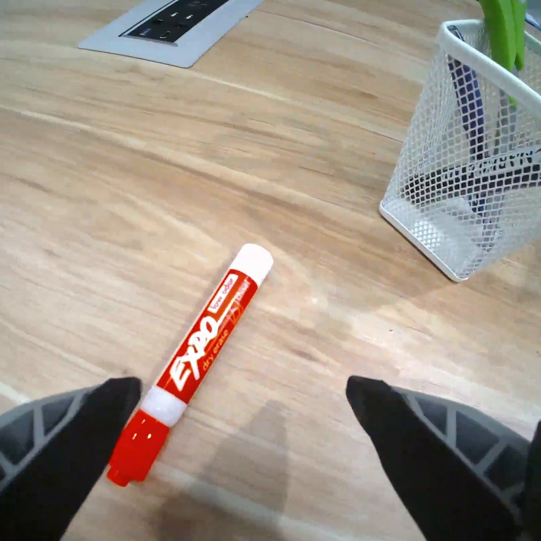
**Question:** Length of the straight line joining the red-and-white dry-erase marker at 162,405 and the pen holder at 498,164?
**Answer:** 0.174 meters

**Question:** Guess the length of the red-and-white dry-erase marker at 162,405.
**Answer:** 0.124 meters

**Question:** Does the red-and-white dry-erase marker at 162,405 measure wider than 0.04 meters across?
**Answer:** no

